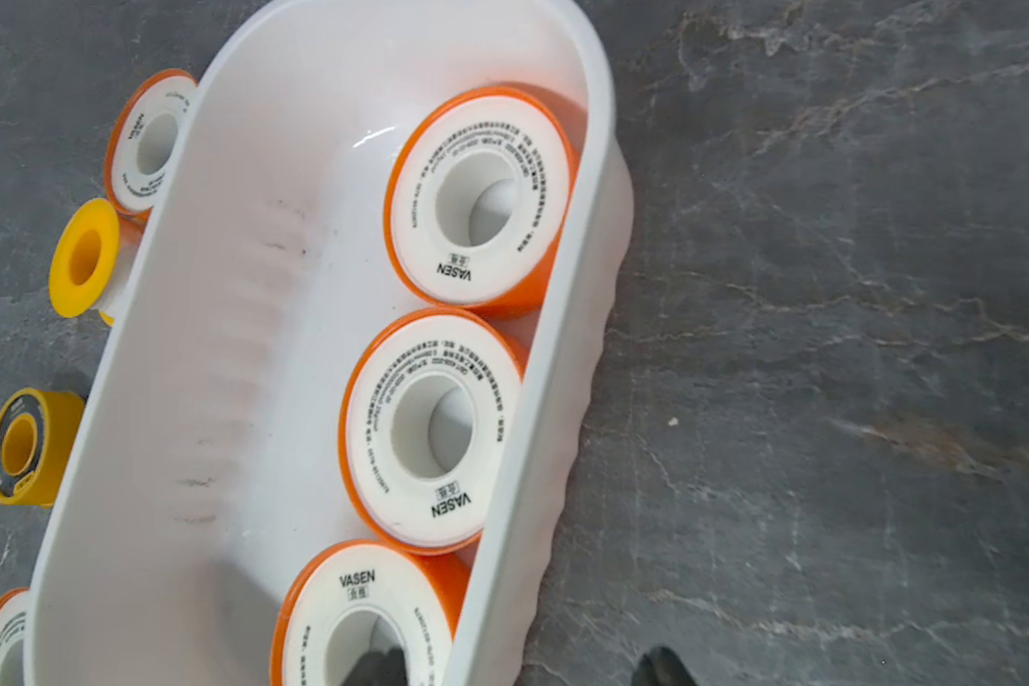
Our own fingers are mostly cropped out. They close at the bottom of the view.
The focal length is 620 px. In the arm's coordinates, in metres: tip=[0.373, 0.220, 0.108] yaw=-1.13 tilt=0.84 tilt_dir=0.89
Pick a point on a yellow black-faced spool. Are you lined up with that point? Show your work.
Yellow black-faced spool: pixel (36, 422)
Spot straight below the gripper: (668, 601)
Error right in the image: about -0.307 m
Error up in the image: about 0.062 m
Image right, in the arm's axes = (cos(yaw), sin(yaw)) = (cos(-1.13), sin(-1.13)) = (0.427, -0.904)
Image up, in the arm's axes = (-sin(yaw), cos(yaw)) = (0.904, 0.427)
Move = error right * image right + error up * image up = -0.307 * (0.427, -0.904) + 0.062 * (0.904, 0.427) = (-0.075, 0.304) m
New position = tip + move = (0.373, 0.220) + (-0.075, 0.304) = (0.298, 0.524) m
Length of the move = sqrt((-0.075)^2 + 0.304^2) = 0.313 m
Lined up (within 0.02 m)? 0.313 >= 0.02, so no
